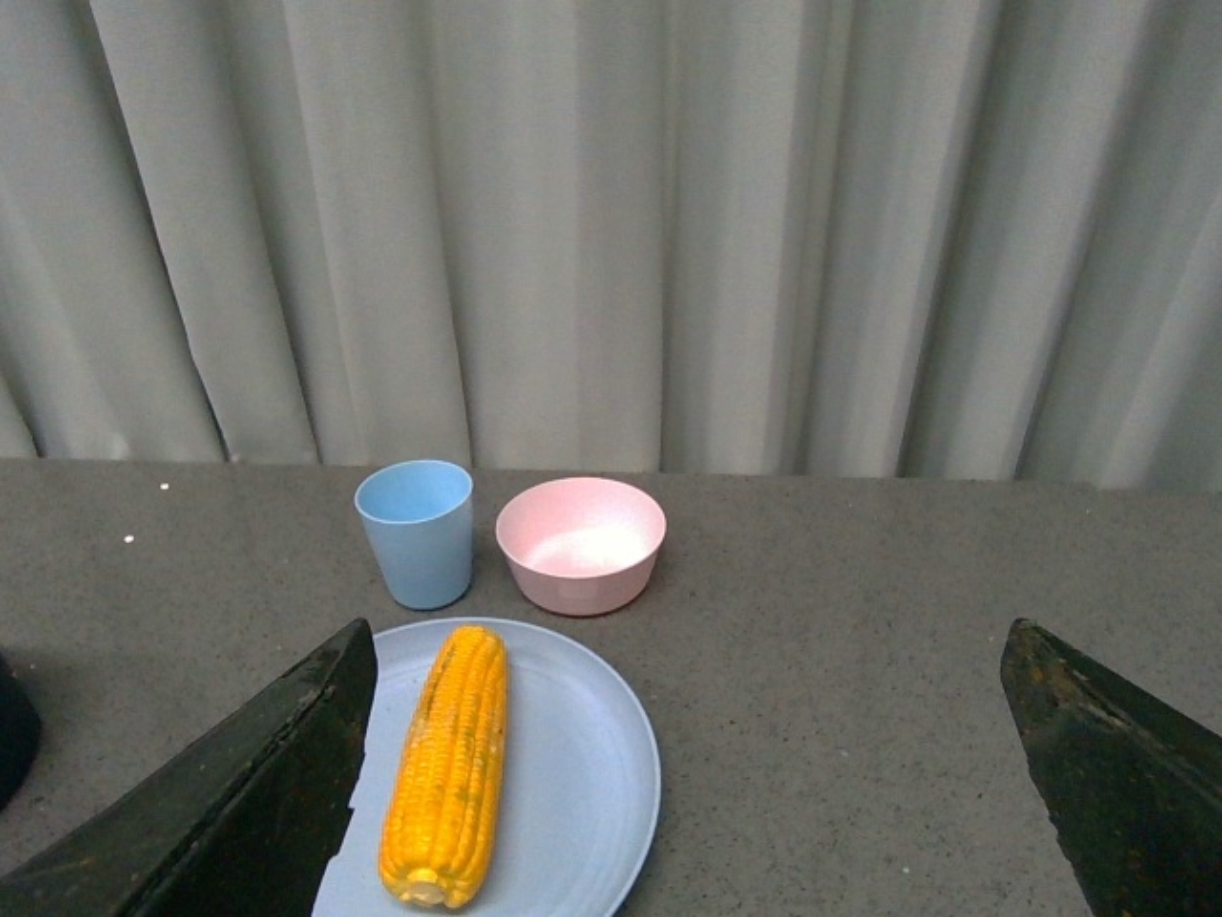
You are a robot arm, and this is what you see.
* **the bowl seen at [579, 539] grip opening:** 11.3 cm
